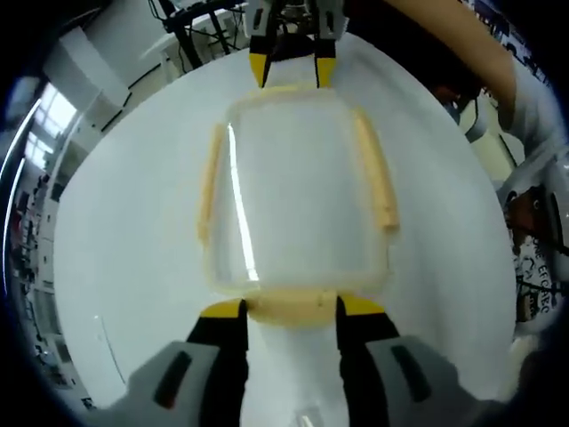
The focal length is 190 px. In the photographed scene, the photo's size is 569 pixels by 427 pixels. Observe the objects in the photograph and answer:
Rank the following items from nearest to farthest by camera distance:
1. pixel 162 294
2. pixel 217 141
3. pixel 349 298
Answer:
1. pixel 349 298
2. pixel 162 294
3. pixel 217 141

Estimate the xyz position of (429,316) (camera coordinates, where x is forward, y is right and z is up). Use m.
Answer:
(0.100, 0.112, -0.083)

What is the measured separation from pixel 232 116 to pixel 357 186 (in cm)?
15.9

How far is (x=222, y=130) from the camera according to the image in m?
0.185

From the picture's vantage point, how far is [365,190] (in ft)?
0.459

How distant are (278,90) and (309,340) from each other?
0.842ft

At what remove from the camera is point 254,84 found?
0.208 meters

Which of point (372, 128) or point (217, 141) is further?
point (217, 141)

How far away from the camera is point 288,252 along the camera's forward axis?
0.135 metres

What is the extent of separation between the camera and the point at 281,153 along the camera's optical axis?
0.162 m

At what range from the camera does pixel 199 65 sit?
433mm

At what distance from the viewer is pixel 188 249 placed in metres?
0.148

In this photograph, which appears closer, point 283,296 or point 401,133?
point 283,296

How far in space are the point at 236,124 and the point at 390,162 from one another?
16.1 centimetres

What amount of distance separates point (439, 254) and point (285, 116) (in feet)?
0.638

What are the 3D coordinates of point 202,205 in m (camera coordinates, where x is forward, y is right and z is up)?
(0.157, -0.078, 0.006)

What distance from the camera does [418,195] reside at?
13.1 cm

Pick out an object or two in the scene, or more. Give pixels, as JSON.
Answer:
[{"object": "smooth white tabletop", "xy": [116, 267]}]
